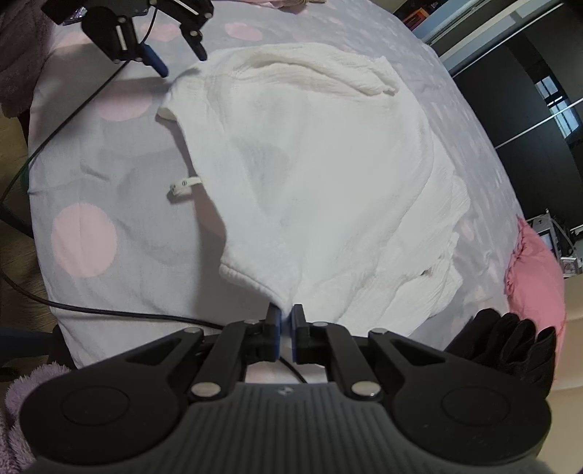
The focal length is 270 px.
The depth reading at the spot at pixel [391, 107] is 52.5 cm.
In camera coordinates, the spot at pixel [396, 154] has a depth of 46.3 cm.
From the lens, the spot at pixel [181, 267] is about 25.3 cm away.
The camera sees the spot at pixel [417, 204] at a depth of 44.8 cm.
